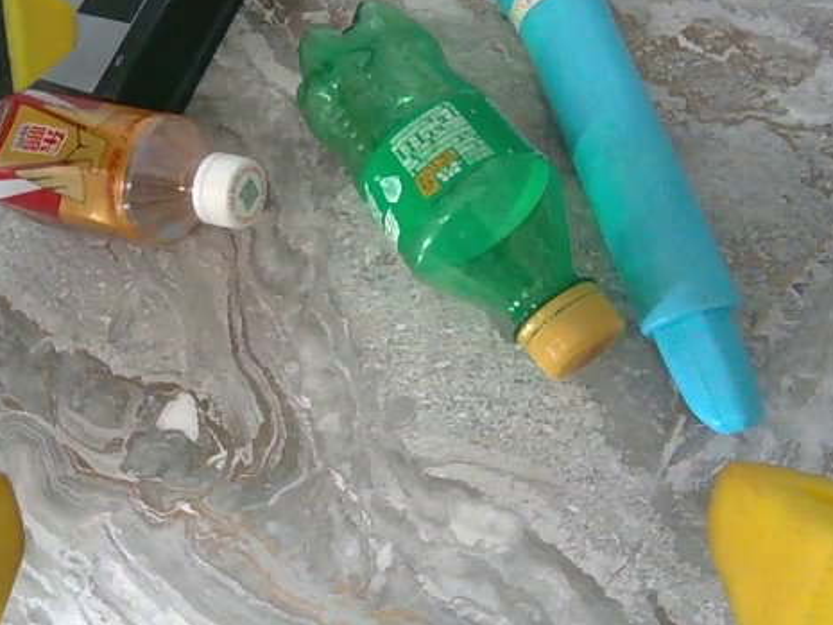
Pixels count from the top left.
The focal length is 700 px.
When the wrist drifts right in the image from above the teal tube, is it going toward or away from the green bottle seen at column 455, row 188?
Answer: away from
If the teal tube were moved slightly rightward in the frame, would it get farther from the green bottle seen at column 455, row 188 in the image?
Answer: yes
